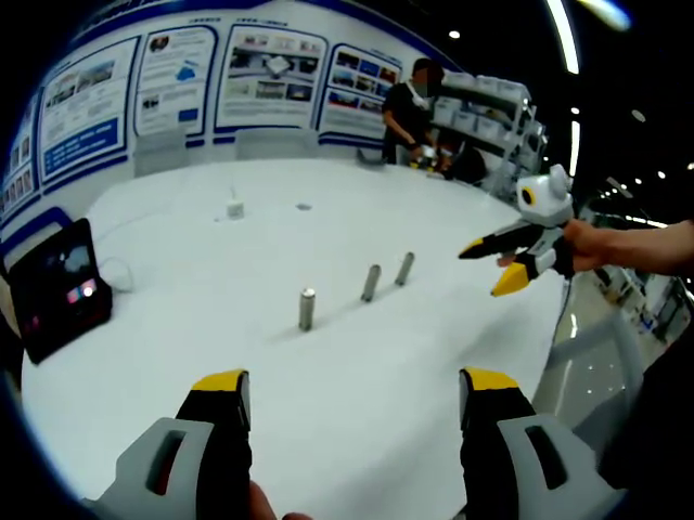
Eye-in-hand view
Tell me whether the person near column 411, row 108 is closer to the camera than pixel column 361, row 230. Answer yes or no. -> No
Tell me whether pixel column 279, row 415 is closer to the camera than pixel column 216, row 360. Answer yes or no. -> Yes
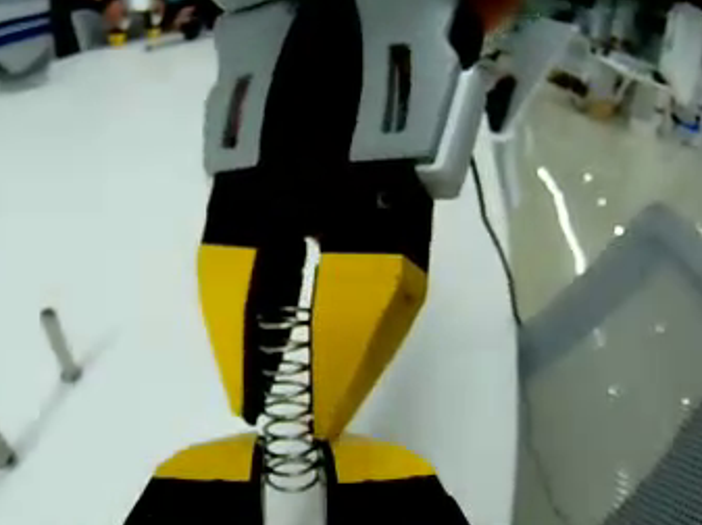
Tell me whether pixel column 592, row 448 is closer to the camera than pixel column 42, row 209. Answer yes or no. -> Yes
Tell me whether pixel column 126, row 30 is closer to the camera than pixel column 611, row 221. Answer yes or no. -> Yes
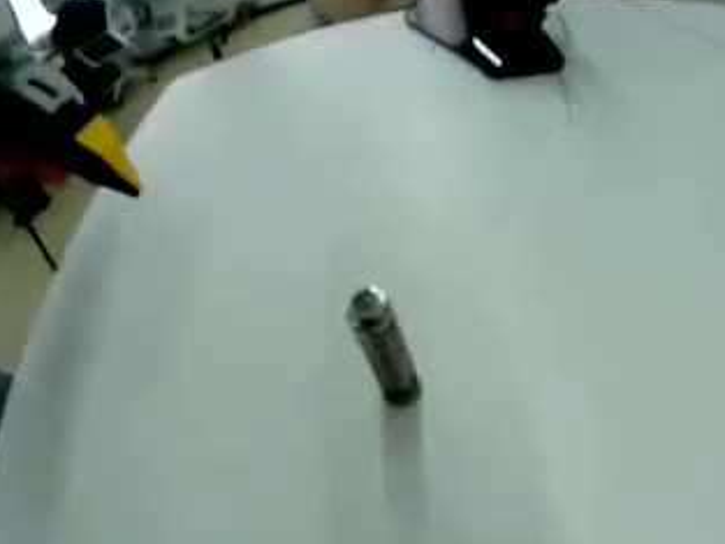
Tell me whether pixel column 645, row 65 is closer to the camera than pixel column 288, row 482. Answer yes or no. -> No
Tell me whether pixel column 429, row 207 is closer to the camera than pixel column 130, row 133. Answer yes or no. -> Yes
